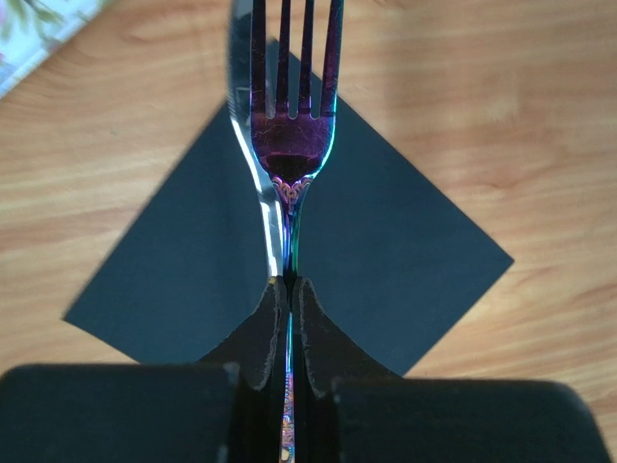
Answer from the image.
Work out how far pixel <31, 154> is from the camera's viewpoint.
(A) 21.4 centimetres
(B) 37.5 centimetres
A
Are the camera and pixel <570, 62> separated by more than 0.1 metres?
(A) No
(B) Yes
B
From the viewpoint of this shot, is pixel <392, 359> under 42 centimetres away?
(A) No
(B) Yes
B
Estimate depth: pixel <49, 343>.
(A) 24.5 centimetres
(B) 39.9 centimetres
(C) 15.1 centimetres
A
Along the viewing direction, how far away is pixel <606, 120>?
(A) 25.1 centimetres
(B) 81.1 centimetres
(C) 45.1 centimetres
A
